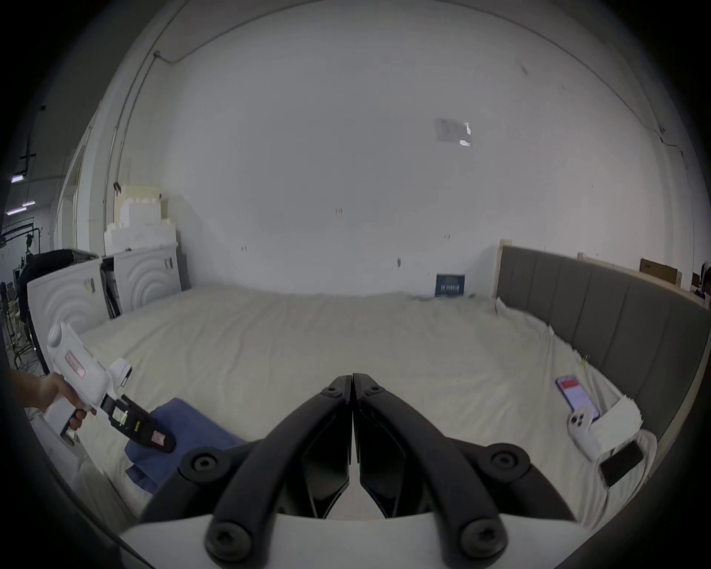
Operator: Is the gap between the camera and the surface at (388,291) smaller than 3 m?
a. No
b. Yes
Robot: b
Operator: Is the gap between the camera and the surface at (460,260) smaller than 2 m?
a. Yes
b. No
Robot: a
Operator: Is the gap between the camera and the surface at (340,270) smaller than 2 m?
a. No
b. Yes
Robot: b
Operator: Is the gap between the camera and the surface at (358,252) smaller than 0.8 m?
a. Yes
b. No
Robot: b
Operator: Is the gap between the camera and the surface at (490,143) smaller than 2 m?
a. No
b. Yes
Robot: b
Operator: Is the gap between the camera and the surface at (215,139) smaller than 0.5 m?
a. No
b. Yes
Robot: a
